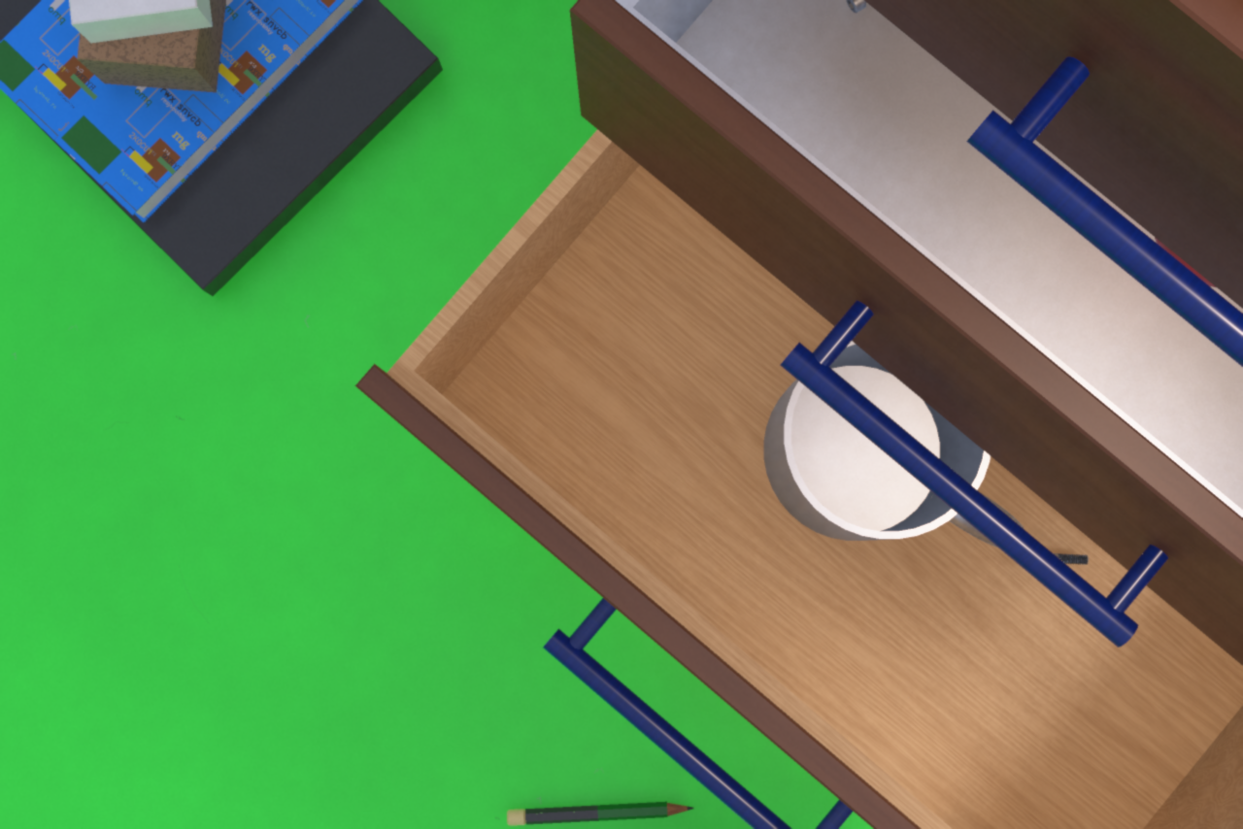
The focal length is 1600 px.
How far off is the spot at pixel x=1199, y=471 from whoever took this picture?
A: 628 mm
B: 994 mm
A: 628 mm
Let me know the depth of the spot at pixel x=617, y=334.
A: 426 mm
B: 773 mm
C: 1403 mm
B: 773 mm
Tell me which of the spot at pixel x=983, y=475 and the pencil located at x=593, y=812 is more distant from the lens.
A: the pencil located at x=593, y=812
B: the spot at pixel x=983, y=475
A: the pencil located at x=593, y=812
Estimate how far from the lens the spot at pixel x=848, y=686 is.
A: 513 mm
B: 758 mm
B: 758 mm
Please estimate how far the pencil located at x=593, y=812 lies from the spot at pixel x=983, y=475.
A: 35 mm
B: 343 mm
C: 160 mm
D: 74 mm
B: 343 mm
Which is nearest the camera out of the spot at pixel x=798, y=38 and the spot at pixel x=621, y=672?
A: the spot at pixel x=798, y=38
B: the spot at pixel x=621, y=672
A: the spot at pixel x=798, y=38
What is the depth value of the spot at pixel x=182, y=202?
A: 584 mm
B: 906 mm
B: 906 mm
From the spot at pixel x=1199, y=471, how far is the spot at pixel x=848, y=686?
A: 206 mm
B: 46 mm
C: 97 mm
A: 206 mm
